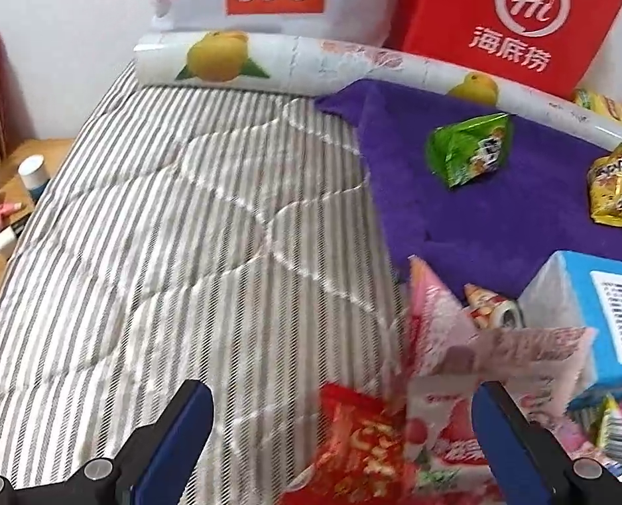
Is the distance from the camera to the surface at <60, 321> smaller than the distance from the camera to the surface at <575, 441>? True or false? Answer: false
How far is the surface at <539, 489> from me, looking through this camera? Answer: approx. 0.062 m
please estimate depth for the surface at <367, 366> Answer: approx. 0.219 m
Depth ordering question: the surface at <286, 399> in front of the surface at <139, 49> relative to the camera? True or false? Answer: true
